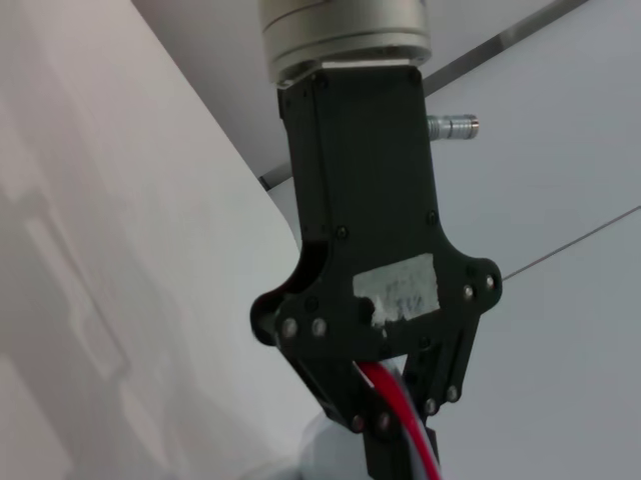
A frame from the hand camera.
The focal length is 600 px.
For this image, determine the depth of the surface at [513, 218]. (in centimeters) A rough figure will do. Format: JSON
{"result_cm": 61}
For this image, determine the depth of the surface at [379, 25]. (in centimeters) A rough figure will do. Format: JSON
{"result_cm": 19}
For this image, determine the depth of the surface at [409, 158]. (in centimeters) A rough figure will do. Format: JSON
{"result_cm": 21}
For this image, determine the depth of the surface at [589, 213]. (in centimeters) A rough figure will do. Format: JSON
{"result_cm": 57}
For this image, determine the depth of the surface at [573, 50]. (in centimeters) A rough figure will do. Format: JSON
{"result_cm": 67}
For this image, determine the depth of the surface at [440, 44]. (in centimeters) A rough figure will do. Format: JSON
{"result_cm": 71}
